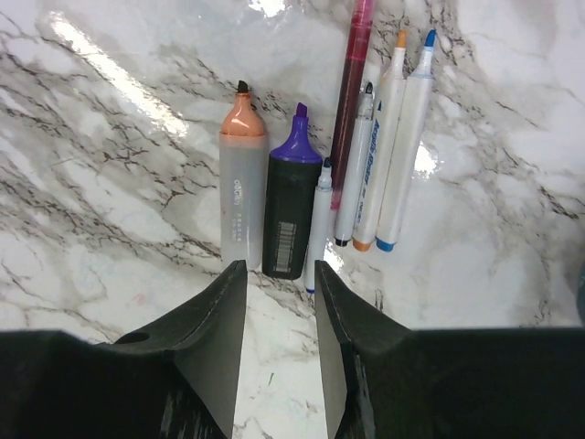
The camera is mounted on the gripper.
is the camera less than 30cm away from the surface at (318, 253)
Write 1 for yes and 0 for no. 1
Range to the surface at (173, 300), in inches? 9.4in
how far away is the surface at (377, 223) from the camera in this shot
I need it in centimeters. 19.6cm
